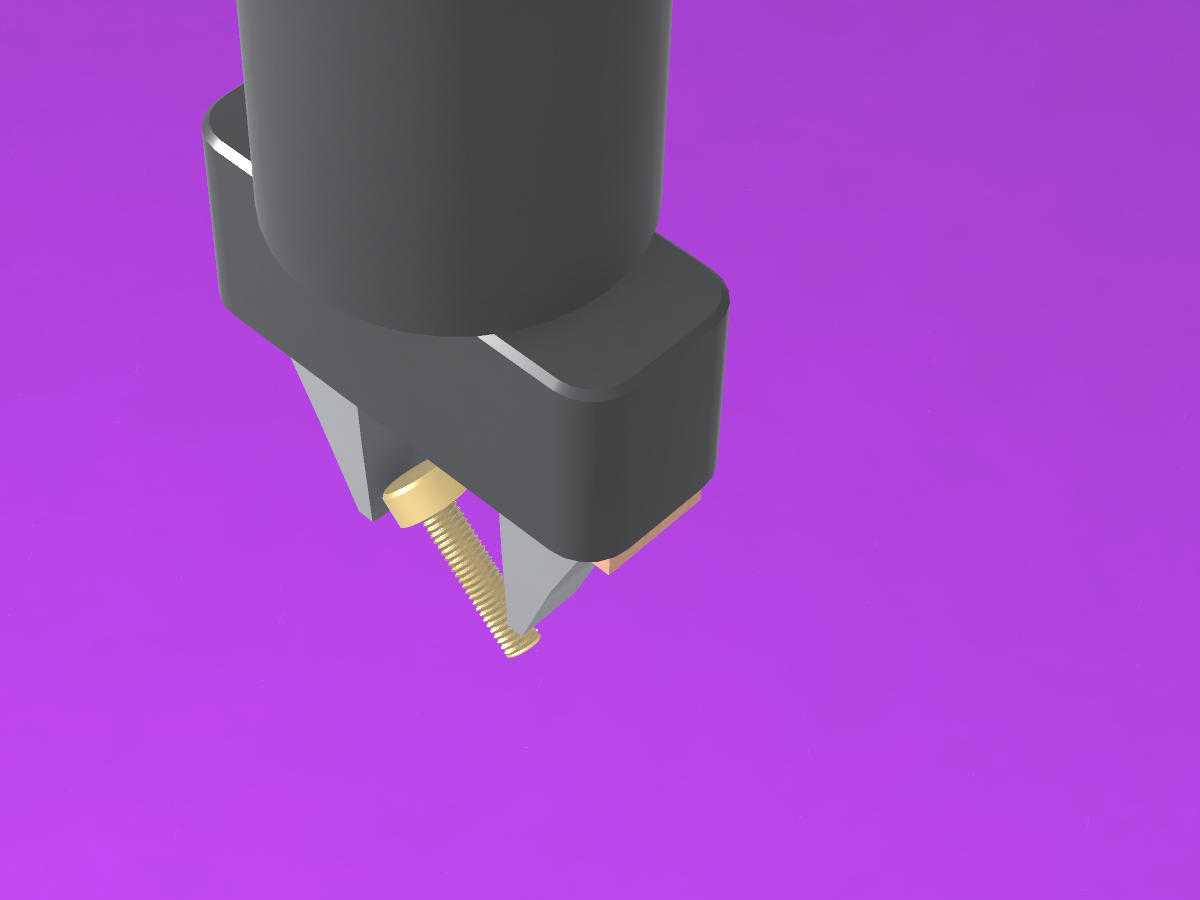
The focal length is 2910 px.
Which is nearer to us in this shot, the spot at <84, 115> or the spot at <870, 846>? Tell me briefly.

The spot at <870, 846> is closer to the camera.

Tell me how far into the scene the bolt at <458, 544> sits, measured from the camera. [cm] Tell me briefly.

The camera is 54.9 centimeters from the bolt at <458, 544>.

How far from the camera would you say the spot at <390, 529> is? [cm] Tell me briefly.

Looks like 199.7 centimeters.

